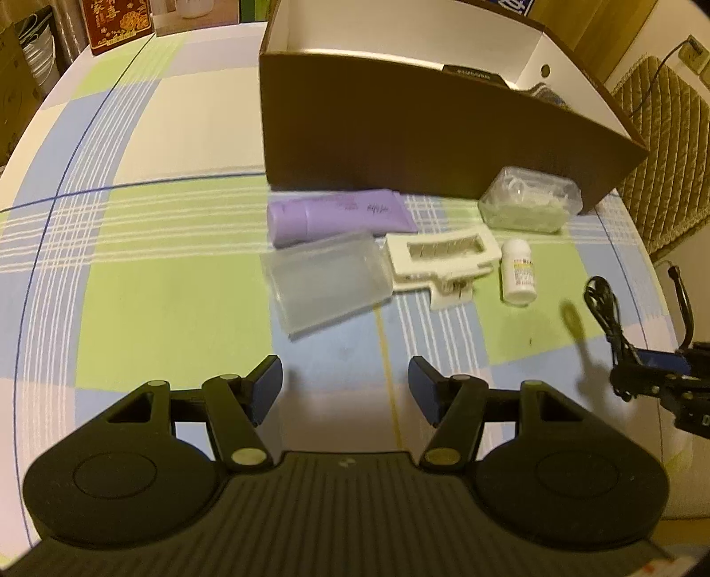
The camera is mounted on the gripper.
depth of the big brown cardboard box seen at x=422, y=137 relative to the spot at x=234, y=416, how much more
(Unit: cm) It's 13.1 centimetres farther away.
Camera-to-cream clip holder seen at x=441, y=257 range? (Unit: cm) Looks like 22.1 centimetres.
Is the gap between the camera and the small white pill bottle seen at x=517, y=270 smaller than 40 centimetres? Yes.
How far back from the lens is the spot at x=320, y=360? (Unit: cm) Close to 20.3 centimetres.
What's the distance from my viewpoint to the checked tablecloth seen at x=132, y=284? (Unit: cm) I'd say 20.4 centimetres.
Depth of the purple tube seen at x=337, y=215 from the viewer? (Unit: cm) It's about 22.6 centimetres away.
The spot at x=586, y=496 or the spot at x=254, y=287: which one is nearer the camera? The spot at x=586, y=496, I think.
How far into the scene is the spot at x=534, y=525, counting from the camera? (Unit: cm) 3.7 centimetres from the camera.
